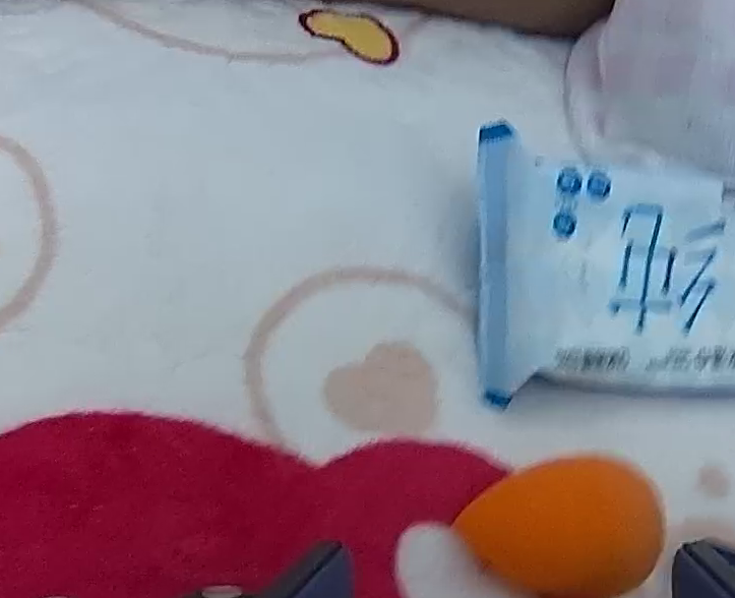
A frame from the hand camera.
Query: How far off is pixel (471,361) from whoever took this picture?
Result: about 221 mm
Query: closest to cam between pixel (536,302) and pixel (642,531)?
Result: pixel (642,531)
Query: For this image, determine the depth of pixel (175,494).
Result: about 176 mm
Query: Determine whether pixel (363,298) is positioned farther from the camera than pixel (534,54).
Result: no
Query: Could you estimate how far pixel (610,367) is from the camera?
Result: about 217 mm
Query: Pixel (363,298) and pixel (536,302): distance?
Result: about 50 mm
